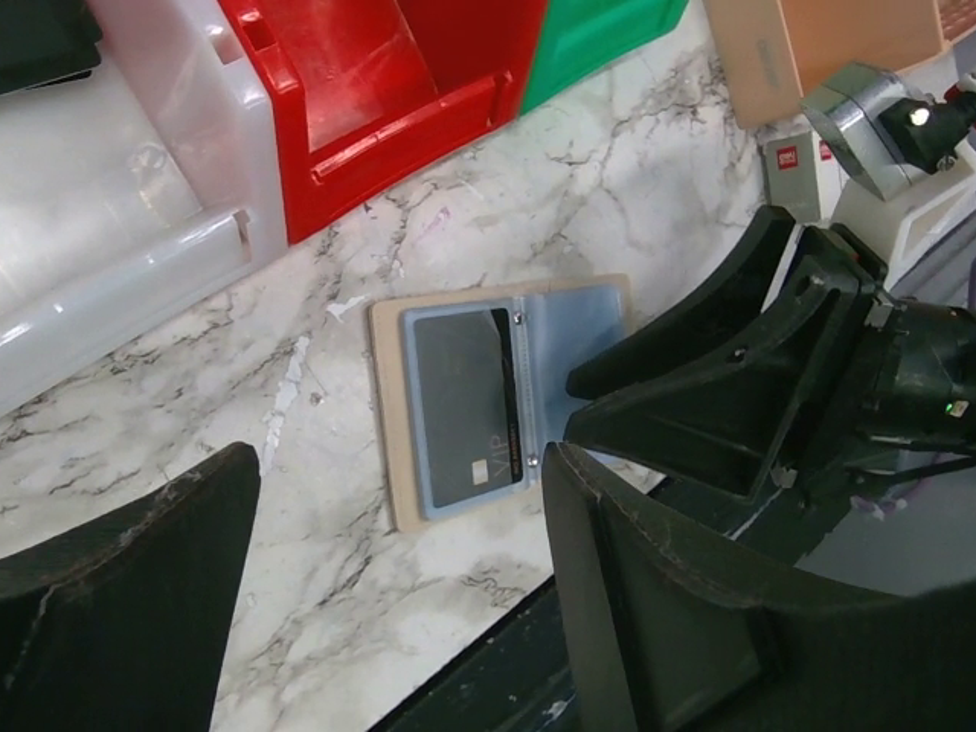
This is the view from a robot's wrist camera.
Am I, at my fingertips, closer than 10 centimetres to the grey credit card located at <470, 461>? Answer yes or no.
No.

